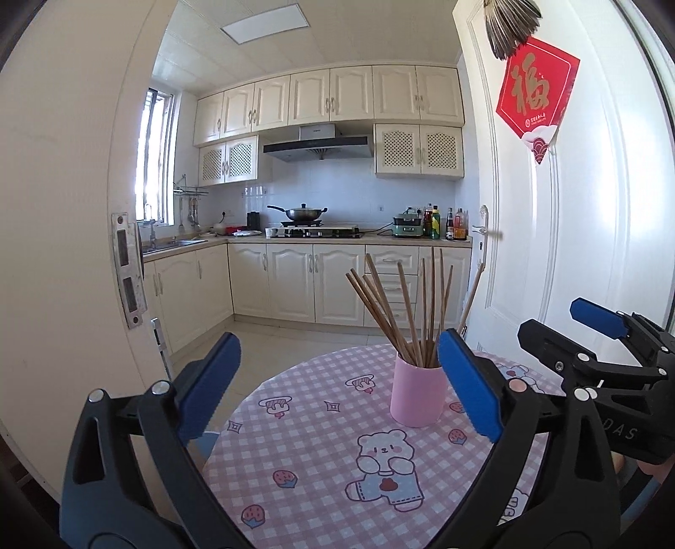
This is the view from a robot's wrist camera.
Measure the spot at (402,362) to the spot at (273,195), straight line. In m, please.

The straight-line distance between the spot at (402,362) and the spot at (273,195) is 2.488 m.

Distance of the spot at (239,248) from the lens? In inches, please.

The spot at (239,248) has a depth from the camera of 83.9 in.

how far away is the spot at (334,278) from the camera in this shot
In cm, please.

The spot at (334,278) is at a depth of 202.4 cm.

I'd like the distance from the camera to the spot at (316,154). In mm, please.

The camera is separated from the spot at (316,154) by 2205 mm.

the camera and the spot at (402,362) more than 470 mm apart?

no

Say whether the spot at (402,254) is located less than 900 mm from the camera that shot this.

no

